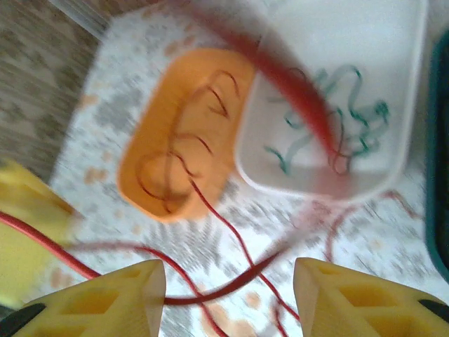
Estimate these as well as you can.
### does the orange tray at (x=184, y=135) fall within 700 millimeters of gripper tips
Return JSON.
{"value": true}

### Do we move right or left to line up with the white tray at (x=374, y=36)? Return JSON.
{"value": "right"}

### Operator here: in the gripper camera, should I jog up or down to aim at the white tray at (x=374, y=36)? Return JSON.
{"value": "up"}

